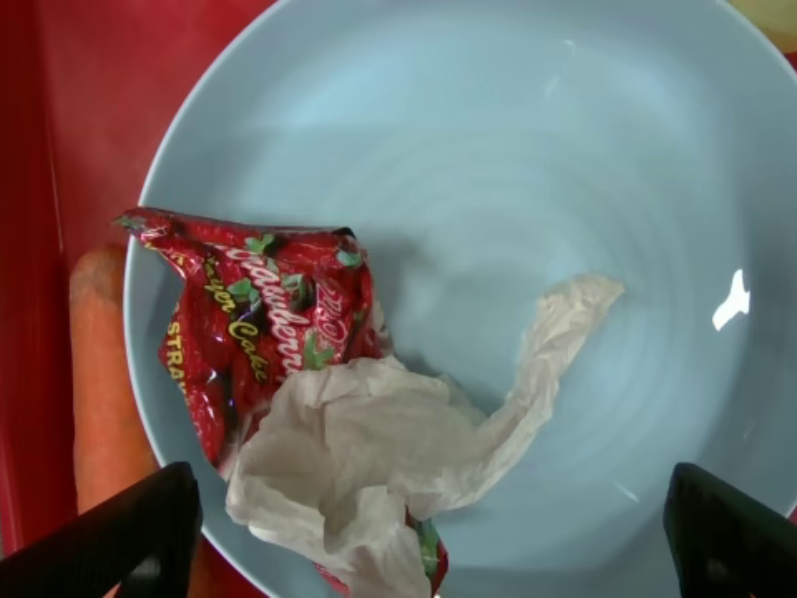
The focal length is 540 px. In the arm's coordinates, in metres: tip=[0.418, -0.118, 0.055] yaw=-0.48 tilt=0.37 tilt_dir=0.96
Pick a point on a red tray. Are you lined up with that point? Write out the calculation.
Red tray: pixel (73, 72)
Where the gripper would land: (426, 432)
Offset right in the image ≈ -0.094 m
Offset up in the image ≈ 0.089 m
Image right, in the arm's axes = (cos(yaw), sin(yaw)) = (cos(-0.48), sin(-0.48)) = (0.887, -0.462)
Image up, in the arm's axes = (-sin(yaw), cos(yaw)) = (0.462, 0.887)
Move = offset right × image right + offset up × image up = -0.094 × (0.887, -0.462) + 0.089 × (0.462, 0.887) = (-0.042, 0.122) m
Target = tip + move = (0.418, -0.118) + (-0.042, 0.122) = (0.376, 0.004) m
Length of the move = √((-0.042)² + 0.122²) = 0.129 m
Lined up (within 0.02 m)? 0.129 ≥ 0.02, so no
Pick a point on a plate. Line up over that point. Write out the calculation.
Plate: pixel (538, 142)
Where the gripper would land: (426, 432)
Offset right in the image ≈ 0.031 m
Offset up in the image ≈ 0.073 m
Image right, in the arm's axes = (cos(yaw), sin(yaw)) = (cos(-0.48), sin(-0.48)) = (0.887, -0.462)
Image up, in the arm's axes = (-sin(yaw), cos(yaw)) = (0.462, 0.887)
Move = offset right × image right + offset up × image up = 0.031 × (0.887, -0.462) + 0.073 × (0.462, 0.887) = (0.061, 0.050) m
Target = tip + move = (0.418, -0.118) + (0.061, 0.050) = (0.479, -0.068) m
Length of the move = √(0.061² + 0.050²) = 0.079 m
Already lined up (within 0.02 m)? 0.079 ≥ 0.02, so no
